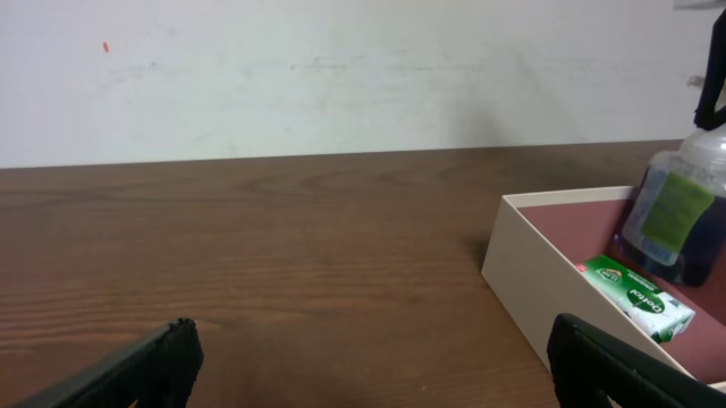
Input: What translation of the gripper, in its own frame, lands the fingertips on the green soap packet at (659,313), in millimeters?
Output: 230 to the right, 130 down, 148 forward
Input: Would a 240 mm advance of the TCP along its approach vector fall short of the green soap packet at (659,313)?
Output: No
